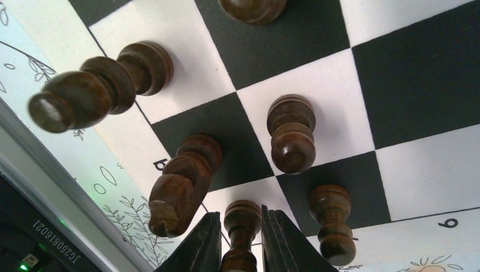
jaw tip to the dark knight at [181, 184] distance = 3.9 centimetres
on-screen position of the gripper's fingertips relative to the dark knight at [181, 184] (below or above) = below
